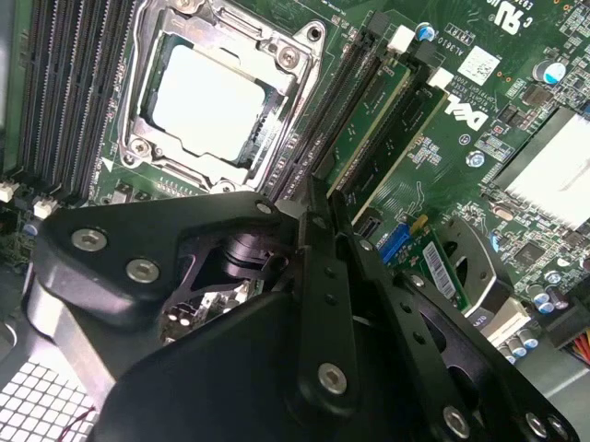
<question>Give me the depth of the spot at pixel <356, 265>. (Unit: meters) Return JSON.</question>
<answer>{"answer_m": 0.118}</answer>
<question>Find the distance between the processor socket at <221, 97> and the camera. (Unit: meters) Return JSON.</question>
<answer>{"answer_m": 0.160}</answer>
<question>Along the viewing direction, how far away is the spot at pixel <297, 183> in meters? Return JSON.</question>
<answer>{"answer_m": 0.184}</answer>
